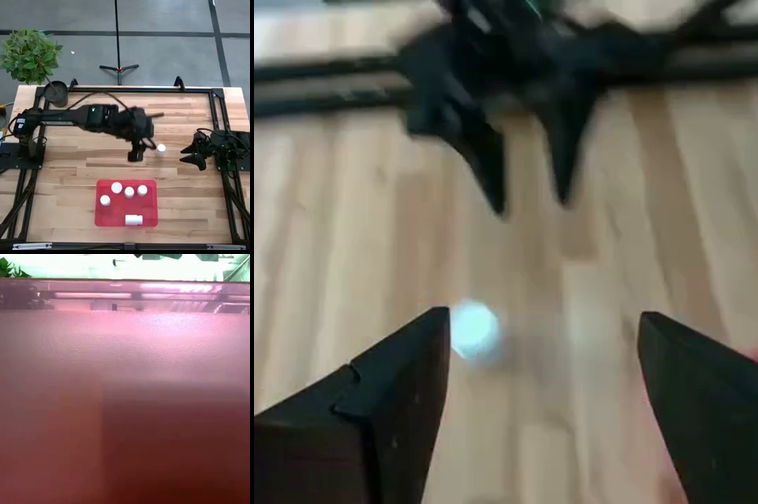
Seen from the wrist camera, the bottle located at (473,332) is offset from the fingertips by 3.8 cm to the left.
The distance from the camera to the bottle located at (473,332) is 32.7 cm.
